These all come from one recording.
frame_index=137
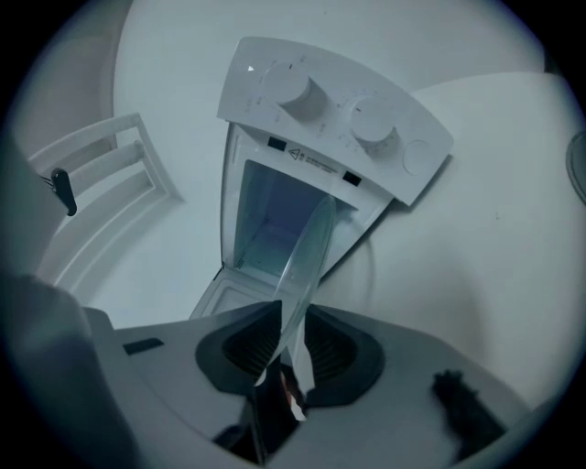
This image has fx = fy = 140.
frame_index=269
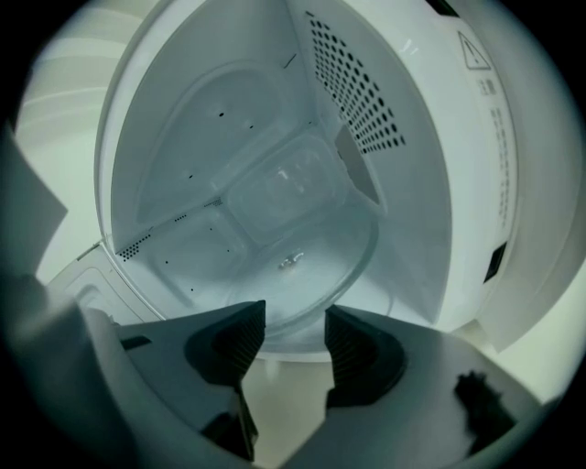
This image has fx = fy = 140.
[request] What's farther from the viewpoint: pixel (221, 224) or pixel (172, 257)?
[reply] pixel (221, 224)
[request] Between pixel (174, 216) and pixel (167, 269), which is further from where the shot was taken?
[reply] pixel (174, 216)
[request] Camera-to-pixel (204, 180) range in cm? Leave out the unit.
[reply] 20.8
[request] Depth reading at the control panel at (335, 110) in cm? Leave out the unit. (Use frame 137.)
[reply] 9.2
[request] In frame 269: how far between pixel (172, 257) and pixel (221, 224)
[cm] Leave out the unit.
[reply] 14.7
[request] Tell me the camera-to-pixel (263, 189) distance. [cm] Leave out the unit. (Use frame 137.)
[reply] 41.4
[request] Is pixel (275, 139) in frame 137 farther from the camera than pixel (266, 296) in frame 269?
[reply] nope
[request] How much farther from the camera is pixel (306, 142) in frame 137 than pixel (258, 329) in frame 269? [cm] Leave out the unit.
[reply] 3.2
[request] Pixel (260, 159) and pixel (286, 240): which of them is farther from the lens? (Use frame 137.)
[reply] pixel (286, 240)
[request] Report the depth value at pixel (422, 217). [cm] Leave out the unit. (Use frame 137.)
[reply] 13.2
